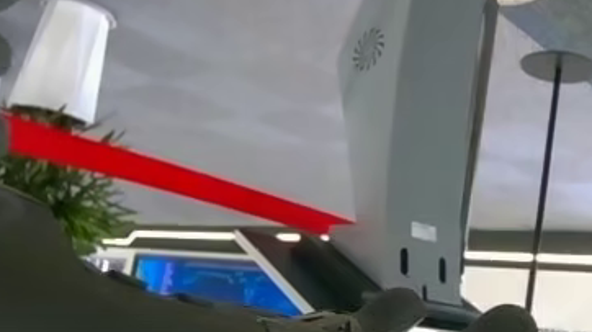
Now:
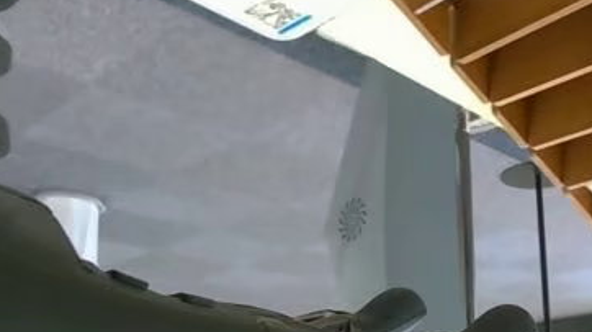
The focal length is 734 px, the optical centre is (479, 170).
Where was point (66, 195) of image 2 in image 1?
[77, 1]
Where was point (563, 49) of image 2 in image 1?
out of view
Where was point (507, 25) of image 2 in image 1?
out of view
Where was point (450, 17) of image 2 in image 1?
out of view
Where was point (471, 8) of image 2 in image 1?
out of view
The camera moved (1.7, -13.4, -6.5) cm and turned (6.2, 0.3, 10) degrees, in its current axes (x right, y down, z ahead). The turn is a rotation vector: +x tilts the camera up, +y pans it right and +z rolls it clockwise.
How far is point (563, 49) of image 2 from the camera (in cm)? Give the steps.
In image 1: out of view, so can't triangulate
Depth ≈ 26.3 cm
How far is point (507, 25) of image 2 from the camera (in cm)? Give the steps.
In image 1: out of view, so can't triangulate
Depth ≈ 25.2 cm
